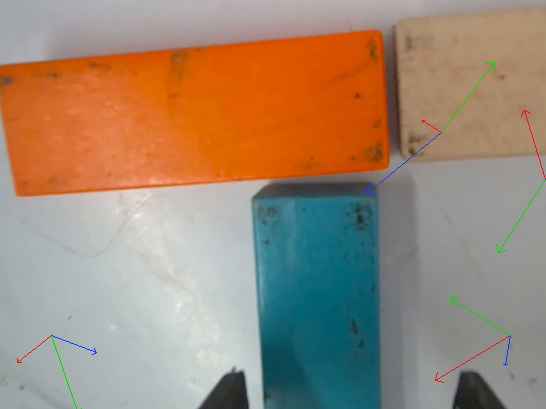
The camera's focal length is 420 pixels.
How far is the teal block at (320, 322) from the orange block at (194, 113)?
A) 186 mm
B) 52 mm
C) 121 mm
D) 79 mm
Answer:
B)
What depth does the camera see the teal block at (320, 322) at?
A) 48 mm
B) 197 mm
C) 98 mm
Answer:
C)
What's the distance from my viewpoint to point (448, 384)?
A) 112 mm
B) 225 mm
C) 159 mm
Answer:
A)
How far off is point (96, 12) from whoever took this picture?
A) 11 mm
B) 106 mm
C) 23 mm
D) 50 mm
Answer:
B)
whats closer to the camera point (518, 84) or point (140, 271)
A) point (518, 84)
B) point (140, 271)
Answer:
A)
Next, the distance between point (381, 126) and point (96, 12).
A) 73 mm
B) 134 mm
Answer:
A)
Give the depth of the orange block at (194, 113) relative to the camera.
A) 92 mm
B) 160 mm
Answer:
A)
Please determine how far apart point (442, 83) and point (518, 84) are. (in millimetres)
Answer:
15 mm
